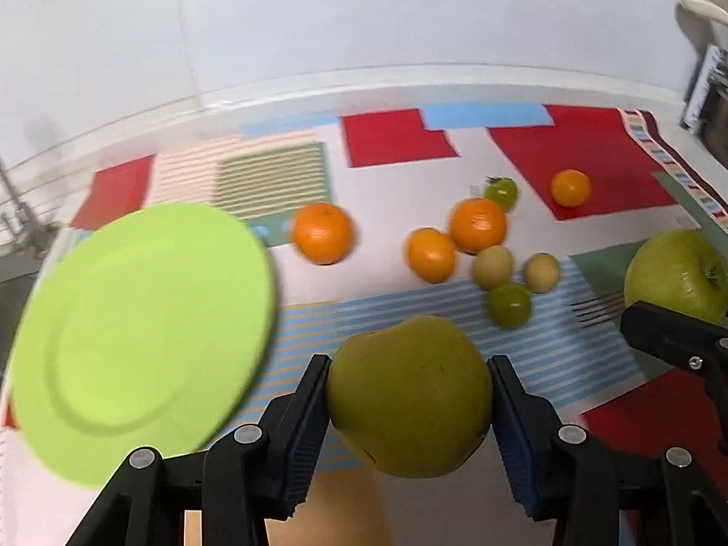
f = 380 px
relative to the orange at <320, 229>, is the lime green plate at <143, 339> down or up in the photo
down
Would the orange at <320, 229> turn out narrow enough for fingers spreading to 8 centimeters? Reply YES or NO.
YES.
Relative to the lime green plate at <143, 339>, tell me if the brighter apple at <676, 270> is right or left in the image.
right
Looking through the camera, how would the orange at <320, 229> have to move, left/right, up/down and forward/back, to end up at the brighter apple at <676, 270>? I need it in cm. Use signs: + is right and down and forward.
+15.8, +2.5, -10.7
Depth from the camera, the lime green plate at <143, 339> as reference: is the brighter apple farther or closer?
closer
